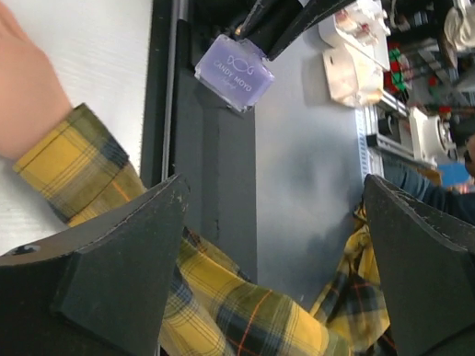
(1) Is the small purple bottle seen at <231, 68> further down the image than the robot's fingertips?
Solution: No
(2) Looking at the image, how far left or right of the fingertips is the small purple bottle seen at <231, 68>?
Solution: Left: 2.6 centimetres
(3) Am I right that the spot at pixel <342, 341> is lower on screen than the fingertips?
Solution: Yes
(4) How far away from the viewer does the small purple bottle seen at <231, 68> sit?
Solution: Approx. 20.6 centimetres
